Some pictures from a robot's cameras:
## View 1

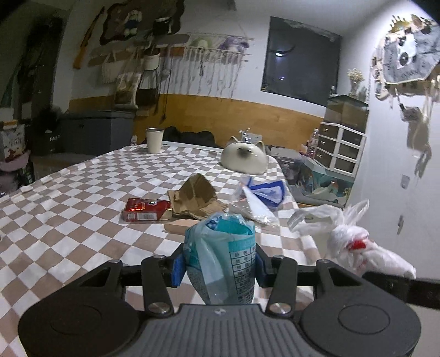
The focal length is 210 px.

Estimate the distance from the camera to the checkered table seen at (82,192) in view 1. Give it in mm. 413 mm
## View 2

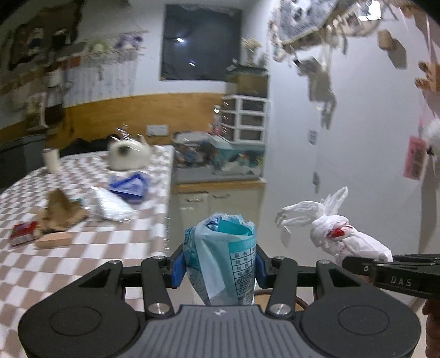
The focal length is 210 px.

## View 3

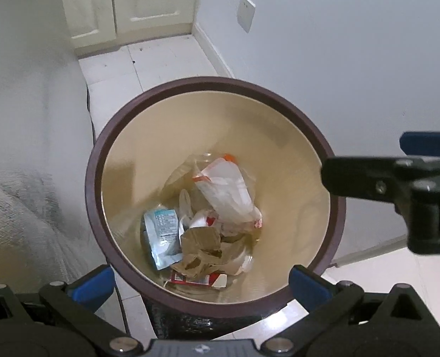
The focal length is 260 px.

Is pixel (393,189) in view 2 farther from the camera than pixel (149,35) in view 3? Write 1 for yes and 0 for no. 0
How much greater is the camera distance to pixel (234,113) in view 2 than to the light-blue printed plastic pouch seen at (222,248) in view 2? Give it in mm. 1005 mm
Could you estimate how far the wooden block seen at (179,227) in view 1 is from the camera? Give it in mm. 335 mm
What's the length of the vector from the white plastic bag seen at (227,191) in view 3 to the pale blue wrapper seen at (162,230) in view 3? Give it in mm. 114 mm
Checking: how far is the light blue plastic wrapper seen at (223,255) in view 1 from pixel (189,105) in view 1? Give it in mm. 1739 mm
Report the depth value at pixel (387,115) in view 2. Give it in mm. 394 mm
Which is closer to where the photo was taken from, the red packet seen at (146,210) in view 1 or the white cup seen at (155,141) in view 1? the red packet
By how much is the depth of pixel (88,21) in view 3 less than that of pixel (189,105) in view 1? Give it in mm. 815 mm
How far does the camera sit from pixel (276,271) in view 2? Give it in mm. 102 mm
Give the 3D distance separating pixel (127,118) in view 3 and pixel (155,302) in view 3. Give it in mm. 170 mm
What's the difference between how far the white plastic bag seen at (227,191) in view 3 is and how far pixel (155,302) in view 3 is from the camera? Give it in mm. 206 mm
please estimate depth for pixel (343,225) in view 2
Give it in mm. 205 mm
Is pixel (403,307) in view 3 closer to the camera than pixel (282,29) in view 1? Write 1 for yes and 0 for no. 1
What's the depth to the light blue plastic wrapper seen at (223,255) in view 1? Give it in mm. 109 mm
